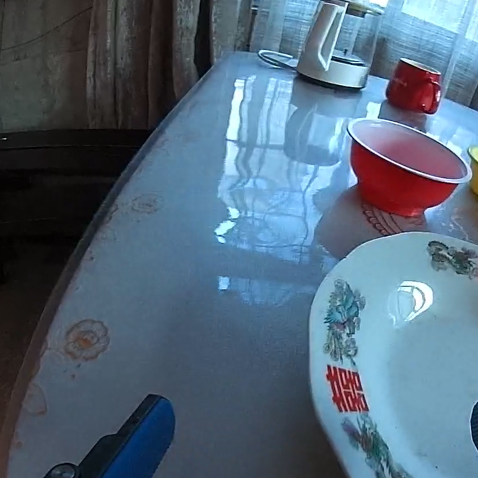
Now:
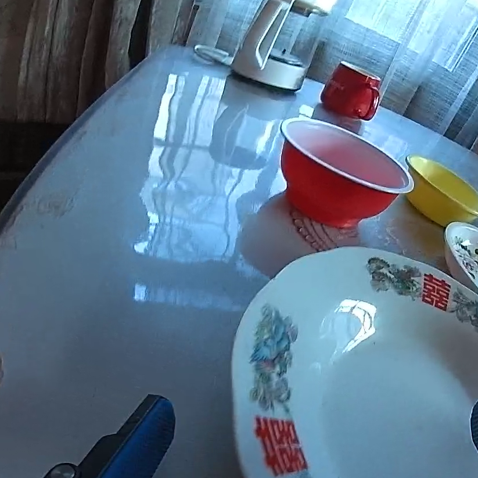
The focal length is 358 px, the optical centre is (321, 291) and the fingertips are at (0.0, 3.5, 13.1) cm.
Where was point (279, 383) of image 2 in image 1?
[348, 342]
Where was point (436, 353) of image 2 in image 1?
out of view
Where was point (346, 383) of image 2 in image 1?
[407, 348]
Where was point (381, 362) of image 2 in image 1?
[440, 332]
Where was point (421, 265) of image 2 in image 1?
out of view
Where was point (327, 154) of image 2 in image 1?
[391, 151]
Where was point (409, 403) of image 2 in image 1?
[464, 369]
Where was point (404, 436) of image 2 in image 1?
[457, 397]
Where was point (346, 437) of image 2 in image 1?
[405, 394]
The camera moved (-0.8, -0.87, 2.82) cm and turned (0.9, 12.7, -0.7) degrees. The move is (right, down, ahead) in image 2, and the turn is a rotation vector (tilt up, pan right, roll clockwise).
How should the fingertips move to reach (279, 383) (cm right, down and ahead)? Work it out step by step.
Same point in image 1: (348, 342)
Lens distortion: small
With the camera's turn undone = (348, 342) rotated by (-0.9, -12.7, 0.7) degrees = (268, 348)
Shift in y = 348 - 383 = -35 px
Pixels from centre = 348 - 291 = 57 px
Depth = (focal length * move down - pixels from centre * move ahead) / shift = (358 * (-0.87) - 57 * 2.82) / (-35) = (-311.46 - 160.74) / (-35) = -472.2 / (-35) = 13.5 cm
Right of the camera = (x - centre x) * depth / focal length = (279 - 321) * 13.5 / 358 = -1.6 cm
Down from the camera = (y - centre y) * depth / focal length = (383 - 291) * 13.5 / 358 = 3.5 cm
From the fingertips = (right, down, depth) - fingertips = (-1.6, 3.5, 13.5) - (0.0, 3.5, 13.1) = (-1.6, 0.0, 0.4) cm
Between the fingers? yes
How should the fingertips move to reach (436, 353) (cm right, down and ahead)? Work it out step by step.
Same point in image 1: out of view, so can't triangulate
Depth: about 20.4 cm
Right of the camera: about 6.9 cm
Down from the camera: about 3.7 cm
From the fingertips = (right, down, depth) - fingertips = (6.9, 3.7, 20.4) - (0.0, 3.5, 13.1) = (6.9, 0.2, 7.3) cm
Between the fingers? no
